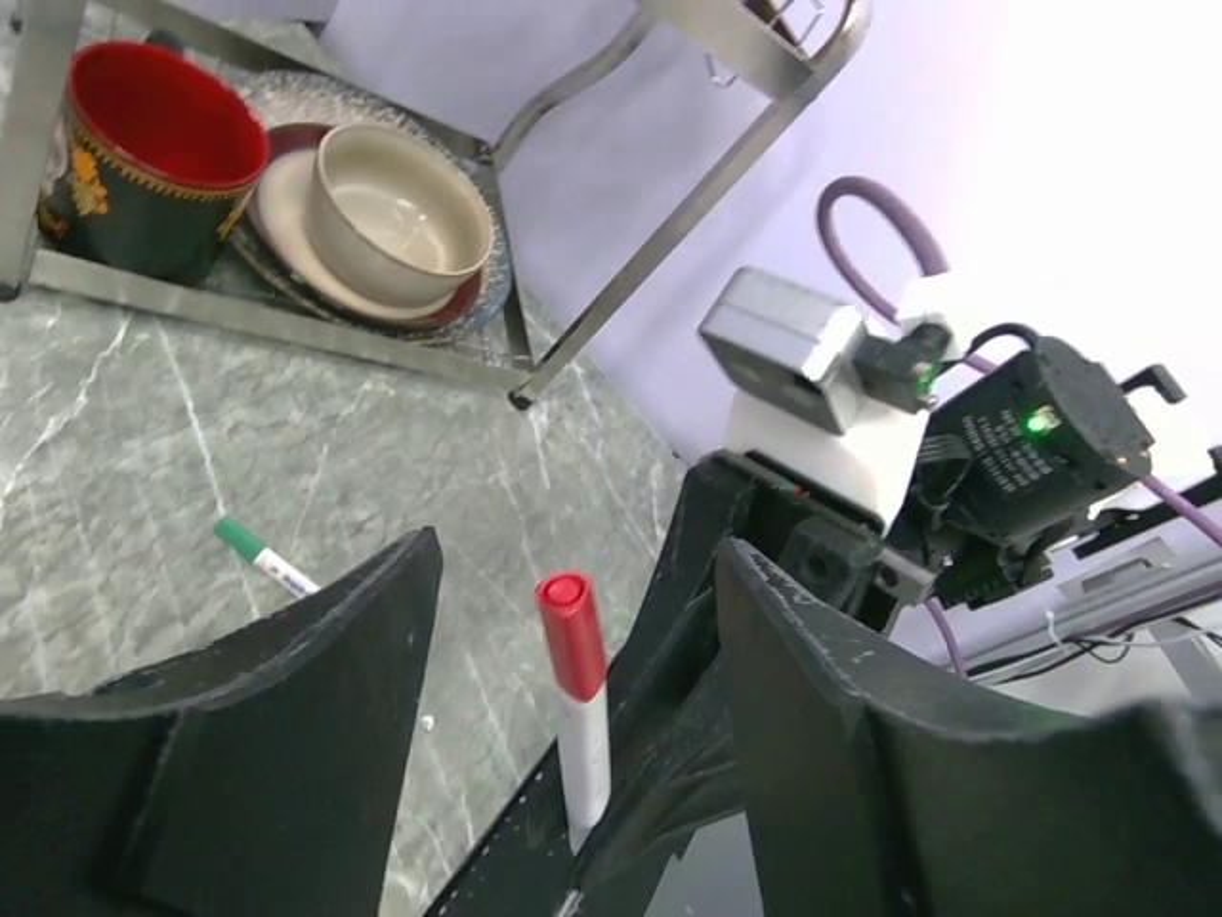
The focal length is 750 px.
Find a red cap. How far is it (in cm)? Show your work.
Position in the image: (562, 597)
Opposite edges: (548, 642), (601, 632)
Span in the image = √((601 - 548)² + (642 - 632)²) = 54 px
True span ≈ 1.2 cm
Distance from the camera = focal length · true span / span in the image = 750 · 1.2 / 54 = 16.7 cm
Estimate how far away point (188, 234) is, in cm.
44.5
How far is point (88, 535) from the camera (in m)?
0.405
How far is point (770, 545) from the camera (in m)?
0.226
